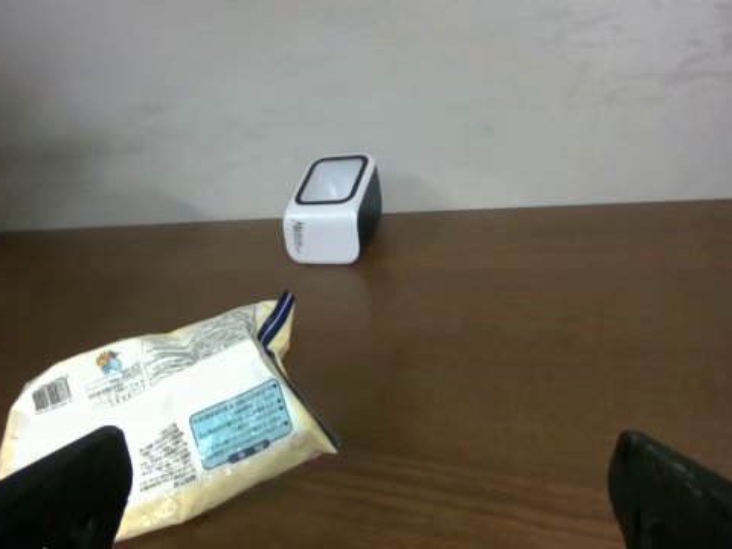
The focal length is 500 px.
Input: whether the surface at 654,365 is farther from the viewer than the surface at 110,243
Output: no
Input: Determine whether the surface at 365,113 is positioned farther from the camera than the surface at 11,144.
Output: no
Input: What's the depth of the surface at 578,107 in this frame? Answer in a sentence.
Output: The surface at 578,107 has a depth from the camera of 0.545 m.
